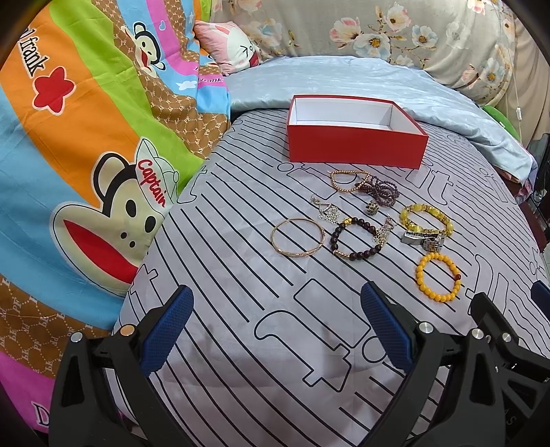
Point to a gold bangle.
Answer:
[297,237]

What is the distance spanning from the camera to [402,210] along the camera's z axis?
9.70 inches

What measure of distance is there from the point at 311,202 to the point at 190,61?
702 mm

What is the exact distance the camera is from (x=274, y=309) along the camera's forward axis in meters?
0.187

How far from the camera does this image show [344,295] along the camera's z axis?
0.615 feet

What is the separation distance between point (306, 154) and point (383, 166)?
13.0cm

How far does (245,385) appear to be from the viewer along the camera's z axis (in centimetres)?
13.9

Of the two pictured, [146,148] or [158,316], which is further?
[146,148]

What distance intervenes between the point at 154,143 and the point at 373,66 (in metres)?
1.138

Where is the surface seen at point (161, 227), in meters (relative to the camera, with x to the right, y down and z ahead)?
(-0.163, 0.005, 0.273)

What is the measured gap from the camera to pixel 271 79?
61.7 cm

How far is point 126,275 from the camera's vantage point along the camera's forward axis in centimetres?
21.8

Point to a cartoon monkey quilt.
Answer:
(86, 165)

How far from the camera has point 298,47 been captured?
90.1 centimetres

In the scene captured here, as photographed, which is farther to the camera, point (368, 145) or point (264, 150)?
point (264, 150)

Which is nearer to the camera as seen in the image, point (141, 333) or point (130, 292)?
point (141, 333)

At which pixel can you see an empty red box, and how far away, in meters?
[353,148], 0.293 meters

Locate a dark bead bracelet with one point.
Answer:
[357, 239]

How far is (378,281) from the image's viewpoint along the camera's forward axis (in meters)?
0.190

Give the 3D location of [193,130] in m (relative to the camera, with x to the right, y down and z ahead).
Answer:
(-0.203, -0.231, 0.464)

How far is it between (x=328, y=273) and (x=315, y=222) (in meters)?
0.067
